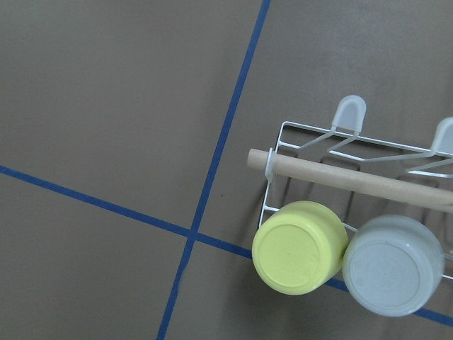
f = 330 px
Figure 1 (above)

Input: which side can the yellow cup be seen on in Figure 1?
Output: right
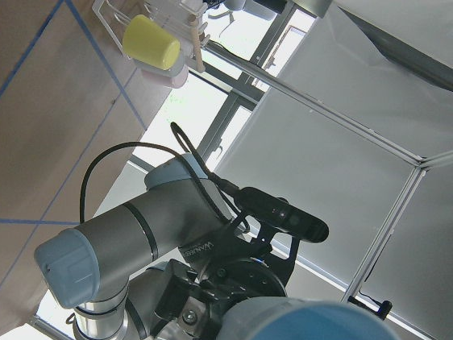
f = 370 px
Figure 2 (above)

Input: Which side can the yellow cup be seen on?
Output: left
